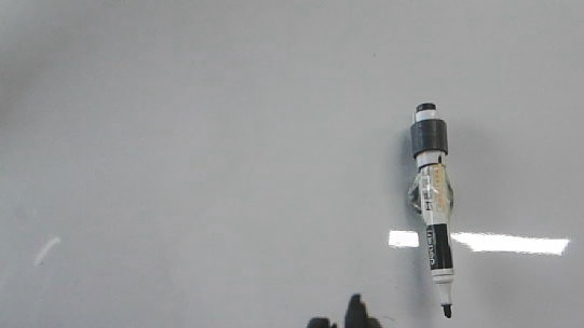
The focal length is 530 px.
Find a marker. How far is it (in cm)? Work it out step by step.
Location: (430, 193)
Edges: (430, 104), (432, 277)
Size in pixels = sqrt((432 - 430)^2 + (277 - 104)^2) = 173 px
Physical size ≈ 11.4 cm
Distance = focal length * physical size / size in pixels = 530 * 11.4 / 173 = 34.9 cm
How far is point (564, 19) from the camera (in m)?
0.379
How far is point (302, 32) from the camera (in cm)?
37.7
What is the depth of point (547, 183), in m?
0.366
